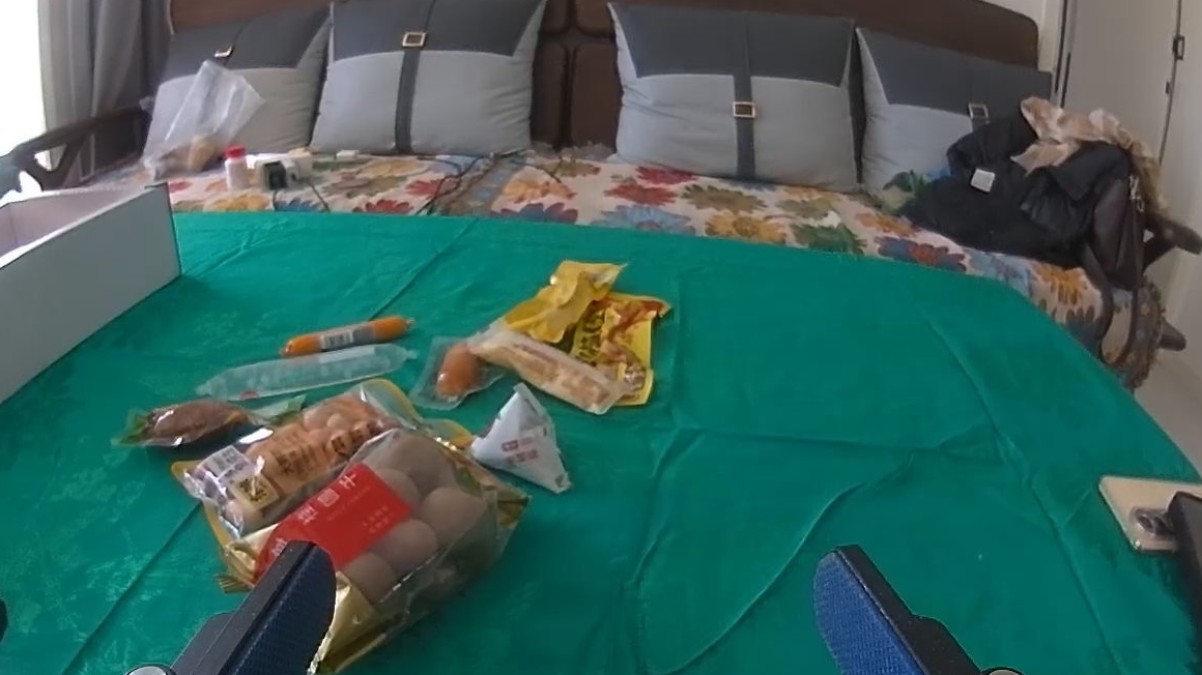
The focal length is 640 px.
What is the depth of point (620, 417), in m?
0.379
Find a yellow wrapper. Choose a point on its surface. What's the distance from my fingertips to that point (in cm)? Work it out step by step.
Where the fingertips would meet: at (566, 542), depth ≈ 12.9 cm
Yellow wrapper: at (613, 333), depth ≈ 44.7 cm
Ahead = object depth - fingertip depth = 44.7 - 12.9 = 31.8 cm
Right of the fingertips ≈ 3.6 cm
Down from the fingertips ≈ -6.1 cm
Straight-line distance = √(ahead² + right² + down²) = √(31.8² + 3.6² + (-6.1)²) = 32.6 cm
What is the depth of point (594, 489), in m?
0.321
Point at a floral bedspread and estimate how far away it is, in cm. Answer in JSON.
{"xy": [573, 183], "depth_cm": 119.0}
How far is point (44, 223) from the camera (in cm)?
53.6
